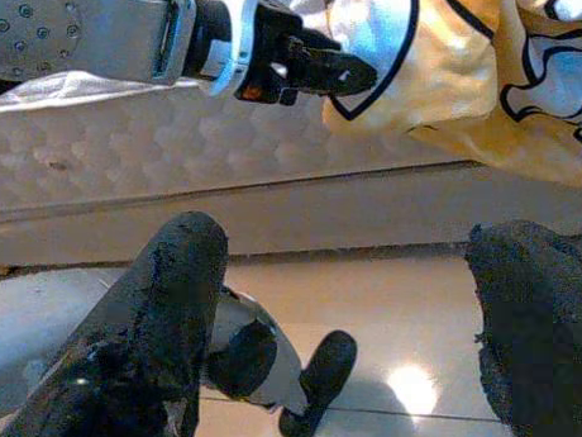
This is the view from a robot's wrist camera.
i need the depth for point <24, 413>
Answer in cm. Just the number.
6.0
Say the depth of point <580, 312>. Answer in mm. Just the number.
68
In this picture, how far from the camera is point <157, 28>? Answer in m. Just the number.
0.257
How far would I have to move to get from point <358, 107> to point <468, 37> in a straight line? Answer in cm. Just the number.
8.1
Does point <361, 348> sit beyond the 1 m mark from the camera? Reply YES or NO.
NO
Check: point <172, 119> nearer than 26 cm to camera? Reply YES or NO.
NO
